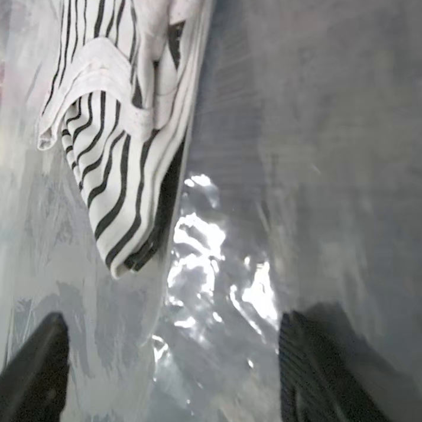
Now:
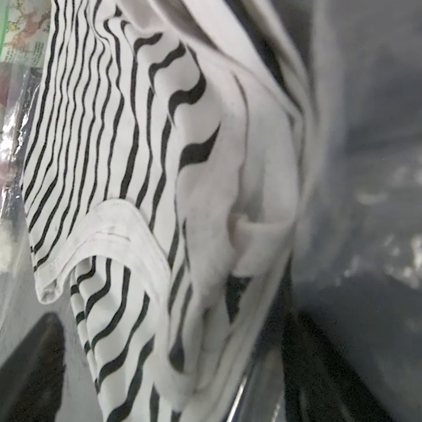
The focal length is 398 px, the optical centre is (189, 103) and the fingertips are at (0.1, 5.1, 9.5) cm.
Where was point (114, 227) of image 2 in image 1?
[91, 64]
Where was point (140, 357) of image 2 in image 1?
[112, 146]
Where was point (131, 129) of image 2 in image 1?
out of view
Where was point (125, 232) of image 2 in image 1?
[99, 63]
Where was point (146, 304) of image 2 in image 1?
[118, 111]
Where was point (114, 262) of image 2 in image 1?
[94, 93]
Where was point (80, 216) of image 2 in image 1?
[67, 70]
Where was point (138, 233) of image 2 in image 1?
[108, 55]
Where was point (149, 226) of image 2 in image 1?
[115, 44]
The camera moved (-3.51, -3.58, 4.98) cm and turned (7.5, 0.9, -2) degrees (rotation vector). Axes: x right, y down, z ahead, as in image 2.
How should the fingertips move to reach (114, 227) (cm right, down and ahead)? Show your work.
In image 1: (91, 64)
Lens distortion: small, but non-square pixels can throw off triangulation
Depth ~ 15.8 cm
Right of the camera ~ -2.9 cm
Down from the camera ~ 4.6 cm
From the fingertips = (right, down, depth) - fingertips = (-2.9, 4.6, 15.8) - (0.1, 5.1, 9.5) = (-3.0, -0.5, 6.3) cm
Is that point where the fingertips would close? no
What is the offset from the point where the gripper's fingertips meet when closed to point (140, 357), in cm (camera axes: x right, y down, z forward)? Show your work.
In image 1: (112, 146)
Lens distortion: small, but non-square pixels can throw off triangulation
Depth ~ 13.2 cm
Right of the camera ~ -1.6 cm
Down from the camera ~ 7.9 cm
From the fingertips = (right, down, depth) - fingertips = (-1.6, 7.9, 13.2) - (0.1, 5.1, 9.5) = (-1.7, 2.8, 3.7) cm
Is that point where the fingertips would close? no
